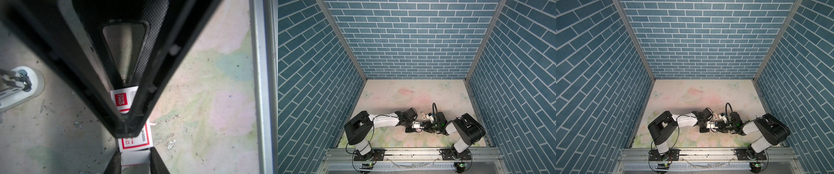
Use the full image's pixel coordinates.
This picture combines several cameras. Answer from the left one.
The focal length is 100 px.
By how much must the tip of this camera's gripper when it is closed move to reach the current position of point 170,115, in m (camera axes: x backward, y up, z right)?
(-0.005, 0.032, 0.036)

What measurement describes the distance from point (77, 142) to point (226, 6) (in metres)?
0.20

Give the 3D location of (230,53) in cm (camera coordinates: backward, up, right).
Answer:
(-9.9, 3.9, 9.7)

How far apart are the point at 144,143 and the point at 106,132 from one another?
39mm

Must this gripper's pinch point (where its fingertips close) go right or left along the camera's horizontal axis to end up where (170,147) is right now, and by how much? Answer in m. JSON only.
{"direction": "right", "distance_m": 0.037}

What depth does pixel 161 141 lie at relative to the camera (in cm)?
9.9

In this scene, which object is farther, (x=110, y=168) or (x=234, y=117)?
(x=234, y=117)

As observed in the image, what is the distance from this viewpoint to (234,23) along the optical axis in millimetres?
99

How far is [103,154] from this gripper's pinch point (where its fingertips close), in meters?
0.03

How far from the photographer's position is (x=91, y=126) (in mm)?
98

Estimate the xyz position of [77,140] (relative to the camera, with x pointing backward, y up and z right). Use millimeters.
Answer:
(-98, -43, -59)

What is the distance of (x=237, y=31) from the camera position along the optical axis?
0.325 ft

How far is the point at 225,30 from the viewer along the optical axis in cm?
9.9

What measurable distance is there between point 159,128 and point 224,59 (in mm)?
94

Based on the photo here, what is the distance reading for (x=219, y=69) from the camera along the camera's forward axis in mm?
99

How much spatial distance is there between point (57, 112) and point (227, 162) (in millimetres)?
180

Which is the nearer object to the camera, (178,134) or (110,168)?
(110,168)

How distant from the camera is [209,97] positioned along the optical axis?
0.326ft

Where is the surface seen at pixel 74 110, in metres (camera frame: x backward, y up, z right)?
(-0.098, -0.015, -0.061)

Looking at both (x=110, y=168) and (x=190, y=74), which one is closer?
(x=110, y=168)

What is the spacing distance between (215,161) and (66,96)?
0.536ft

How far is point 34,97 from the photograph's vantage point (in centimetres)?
9.6

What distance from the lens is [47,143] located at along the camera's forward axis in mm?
98

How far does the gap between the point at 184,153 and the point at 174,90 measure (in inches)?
2.35
